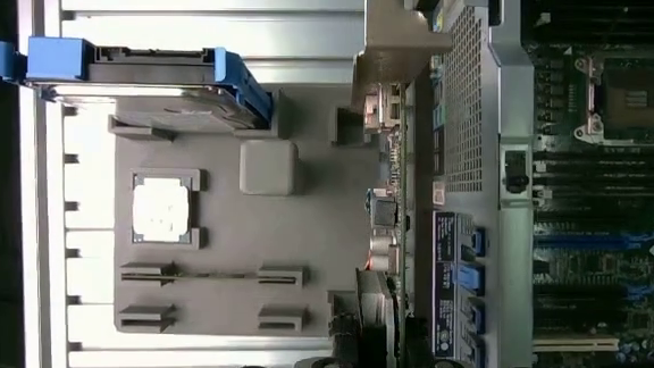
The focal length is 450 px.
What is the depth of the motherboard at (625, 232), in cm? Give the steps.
Actual size ≈ 25.7 cm
Endpoints: (621, 48), (629, 363)
Size in pixels = √((629 - 621)² + (363 - 48)²) = 315 px
Depth = focal length · actual size / size in pixels = 450 · 25.7 / 315 = 36.7 cm
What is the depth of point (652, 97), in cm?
36.0
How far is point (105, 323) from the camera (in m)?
0.380
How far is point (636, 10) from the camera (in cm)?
35.9
